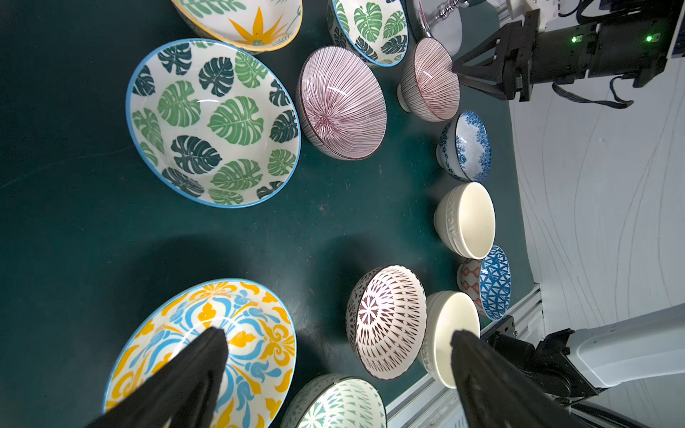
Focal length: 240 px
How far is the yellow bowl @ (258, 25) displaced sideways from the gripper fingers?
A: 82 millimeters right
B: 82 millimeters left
B: 82 millimeters left
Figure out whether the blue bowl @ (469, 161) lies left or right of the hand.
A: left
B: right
B: right
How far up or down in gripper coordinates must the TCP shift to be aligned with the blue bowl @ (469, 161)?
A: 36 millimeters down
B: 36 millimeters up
A: 36 millimeters down
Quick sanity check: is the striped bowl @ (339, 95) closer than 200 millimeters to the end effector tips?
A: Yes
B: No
B: No
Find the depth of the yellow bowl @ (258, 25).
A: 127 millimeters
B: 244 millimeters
B: 244 millimeters
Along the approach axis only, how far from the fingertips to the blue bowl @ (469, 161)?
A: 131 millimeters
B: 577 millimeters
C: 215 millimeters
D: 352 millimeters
D: 352 millimeters
